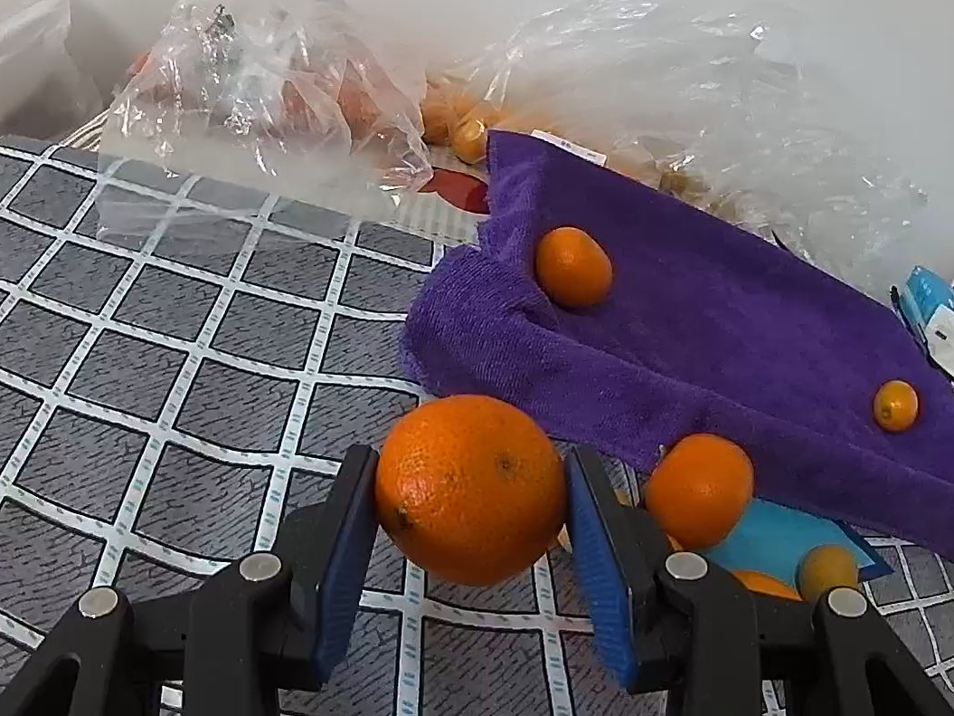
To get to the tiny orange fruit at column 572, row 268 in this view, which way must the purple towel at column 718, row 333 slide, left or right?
left
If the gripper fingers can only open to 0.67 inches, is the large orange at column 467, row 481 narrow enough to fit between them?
no
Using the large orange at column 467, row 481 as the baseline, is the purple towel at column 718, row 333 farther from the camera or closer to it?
farther
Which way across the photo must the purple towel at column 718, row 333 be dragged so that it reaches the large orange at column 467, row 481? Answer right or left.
left
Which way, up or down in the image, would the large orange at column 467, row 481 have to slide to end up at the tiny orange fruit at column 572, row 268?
up
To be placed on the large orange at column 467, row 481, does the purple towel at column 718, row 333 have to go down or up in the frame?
down
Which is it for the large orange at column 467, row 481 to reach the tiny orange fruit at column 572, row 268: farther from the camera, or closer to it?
farther
